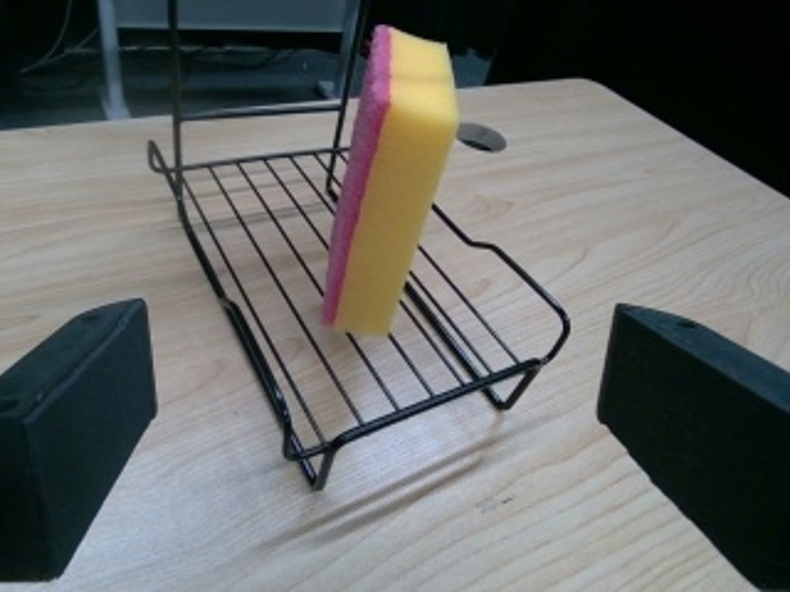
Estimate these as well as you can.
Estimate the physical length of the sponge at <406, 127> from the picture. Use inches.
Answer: 4.8 in.
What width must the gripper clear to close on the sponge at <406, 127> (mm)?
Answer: 32 mm.
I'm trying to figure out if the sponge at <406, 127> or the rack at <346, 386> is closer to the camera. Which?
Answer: The sponge.
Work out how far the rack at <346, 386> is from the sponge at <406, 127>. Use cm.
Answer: 13.8 cm.
